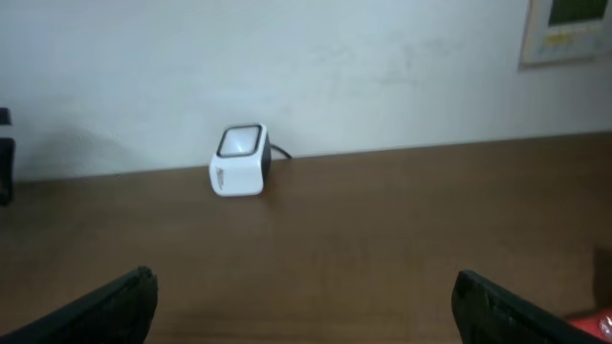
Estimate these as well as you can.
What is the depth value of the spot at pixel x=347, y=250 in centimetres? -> 37.6cm
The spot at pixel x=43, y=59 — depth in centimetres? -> 60.2cm
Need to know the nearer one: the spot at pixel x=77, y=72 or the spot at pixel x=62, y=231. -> The spot at pixel x=62, y=231
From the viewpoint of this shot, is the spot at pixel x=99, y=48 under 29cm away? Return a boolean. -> False
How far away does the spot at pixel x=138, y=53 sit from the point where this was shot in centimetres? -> 58.4cm
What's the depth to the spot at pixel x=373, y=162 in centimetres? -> 58.2cm
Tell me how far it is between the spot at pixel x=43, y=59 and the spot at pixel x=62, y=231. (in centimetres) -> 35.4cm
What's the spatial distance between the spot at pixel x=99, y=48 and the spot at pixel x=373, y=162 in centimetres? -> 56.2cm
